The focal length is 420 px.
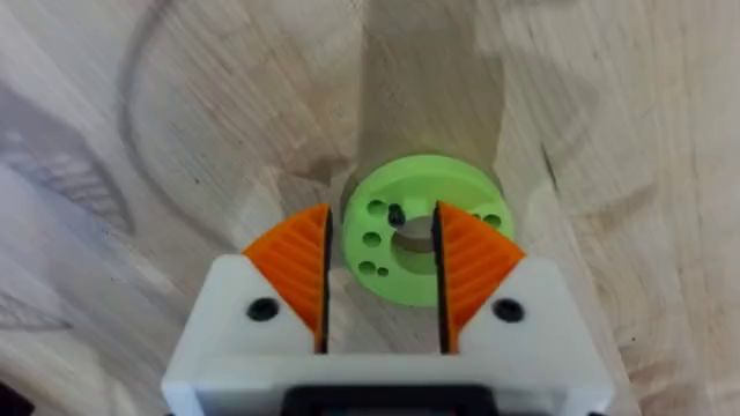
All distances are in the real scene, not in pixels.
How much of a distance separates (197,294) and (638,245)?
265mm

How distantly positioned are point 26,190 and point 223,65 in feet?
0.444

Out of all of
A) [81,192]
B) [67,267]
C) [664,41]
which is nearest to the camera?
[664,41]

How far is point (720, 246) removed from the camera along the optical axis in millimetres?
242

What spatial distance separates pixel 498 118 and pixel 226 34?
131 mm

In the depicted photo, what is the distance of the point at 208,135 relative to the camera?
21.0 centimetres

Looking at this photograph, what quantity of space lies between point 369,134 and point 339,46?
0.043 m

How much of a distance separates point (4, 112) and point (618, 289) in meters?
0.346

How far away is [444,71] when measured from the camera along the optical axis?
0.193 m

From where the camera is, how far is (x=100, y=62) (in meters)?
0.192

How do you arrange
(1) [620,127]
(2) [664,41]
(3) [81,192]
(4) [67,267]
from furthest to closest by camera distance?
(4) [67,267], (3) [81,192], (1) [620,127], (2) [664,41]

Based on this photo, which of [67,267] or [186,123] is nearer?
[186,123]

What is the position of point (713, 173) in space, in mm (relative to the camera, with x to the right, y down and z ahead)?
(175, -14, 219)

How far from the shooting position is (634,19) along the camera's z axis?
181 mm

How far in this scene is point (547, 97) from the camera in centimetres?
19.9

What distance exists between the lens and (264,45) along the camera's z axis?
7.40 inches

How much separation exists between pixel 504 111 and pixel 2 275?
0.308 meters

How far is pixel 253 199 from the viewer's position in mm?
228

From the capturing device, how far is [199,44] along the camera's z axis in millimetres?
188

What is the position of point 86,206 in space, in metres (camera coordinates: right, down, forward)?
(-0.159, 0.003, 0.231)

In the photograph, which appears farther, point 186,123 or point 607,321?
point 607,321

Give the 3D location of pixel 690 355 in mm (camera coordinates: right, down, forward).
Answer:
(216, 105, 289)

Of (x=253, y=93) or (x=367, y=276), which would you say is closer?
(x=253, y=93)
